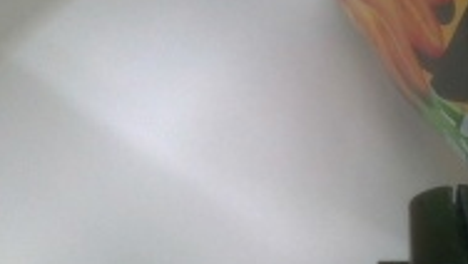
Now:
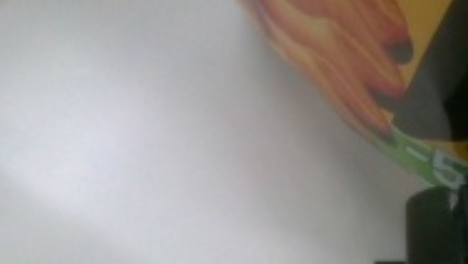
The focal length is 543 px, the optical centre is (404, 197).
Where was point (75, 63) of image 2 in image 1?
[169, 30]
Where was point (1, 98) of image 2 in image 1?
[102, 58]
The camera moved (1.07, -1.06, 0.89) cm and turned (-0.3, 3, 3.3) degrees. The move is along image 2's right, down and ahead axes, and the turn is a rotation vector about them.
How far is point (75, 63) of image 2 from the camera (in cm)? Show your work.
Same point in image 1: (169, 30)
Lens distortion: small
Corrected for the turn = (169, 30) rotated by (0.3, -3, -3.3) degrees = (124, 38)
Disparity in x = 124 - 75 = 49 px
Pixels from centre = 124 - 404 = -280 px
Depth = (focal length * move right - pixels from centre * move ahead) / disparity = (543 * 1.07 - (-280) * 0.89) / 49 = (581.01 - (-249.2)) / 49 = 830.21 / 49 = 16.9 cm
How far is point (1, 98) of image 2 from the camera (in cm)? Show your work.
Same point in image 1: (102, 58)
Lens distortion: too large to triangulate
Estimated depth ~ 16.3 cm
